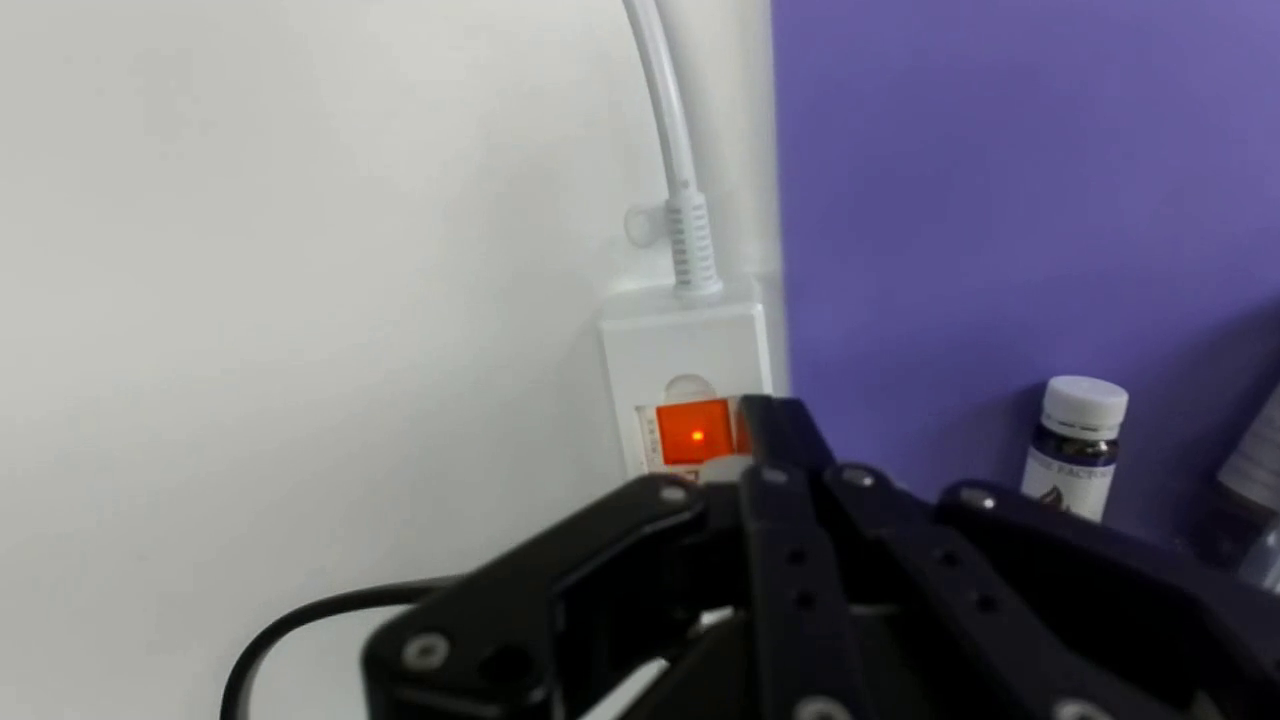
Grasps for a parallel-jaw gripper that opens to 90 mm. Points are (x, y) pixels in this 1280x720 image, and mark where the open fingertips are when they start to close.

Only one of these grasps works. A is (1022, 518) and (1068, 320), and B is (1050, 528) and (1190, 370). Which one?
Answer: A

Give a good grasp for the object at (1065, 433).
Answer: [[994, 420], [1133, 436]]

